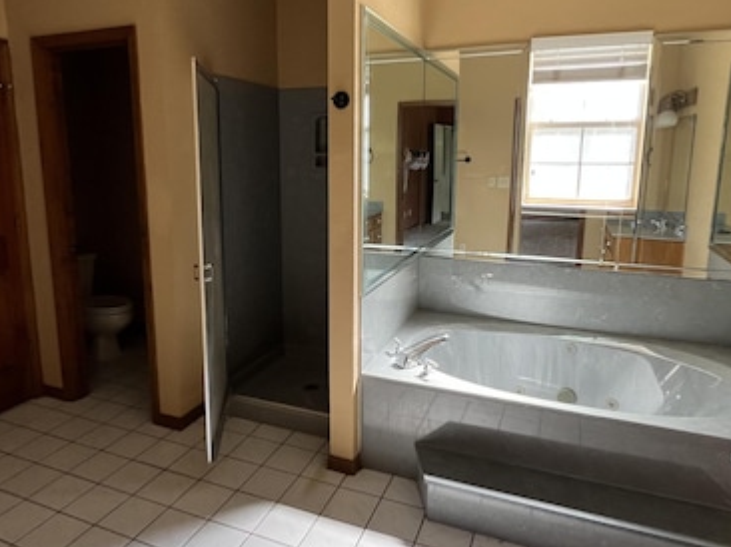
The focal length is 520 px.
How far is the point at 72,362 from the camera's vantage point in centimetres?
292

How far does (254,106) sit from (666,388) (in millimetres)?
2650

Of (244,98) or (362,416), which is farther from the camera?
(244,98)

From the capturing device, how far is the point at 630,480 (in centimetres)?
206

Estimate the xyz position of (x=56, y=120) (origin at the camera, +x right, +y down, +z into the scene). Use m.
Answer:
(-1.63, -0.81, 2.62)

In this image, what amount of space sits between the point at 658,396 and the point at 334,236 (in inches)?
68.6

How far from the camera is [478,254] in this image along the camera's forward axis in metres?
3.00

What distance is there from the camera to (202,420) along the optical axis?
2831 millimetres

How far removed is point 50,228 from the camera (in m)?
2.72

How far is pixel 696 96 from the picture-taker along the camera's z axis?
2.53 m

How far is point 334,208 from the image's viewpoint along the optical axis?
216 centimetres

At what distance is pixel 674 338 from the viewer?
2.73m

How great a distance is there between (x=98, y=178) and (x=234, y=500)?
9.40 ft

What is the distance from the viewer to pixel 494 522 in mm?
2024

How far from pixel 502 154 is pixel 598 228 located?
0.65m

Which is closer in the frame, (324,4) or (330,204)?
(330,204)

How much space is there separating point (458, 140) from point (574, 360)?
1363 mm

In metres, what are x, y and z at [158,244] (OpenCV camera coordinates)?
(-1.04, -0.15, 2.54)

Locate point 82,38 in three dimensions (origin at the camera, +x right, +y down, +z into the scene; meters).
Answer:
(-1.39, -1.16, 2.42)

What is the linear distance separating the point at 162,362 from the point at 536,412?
71.5 inches
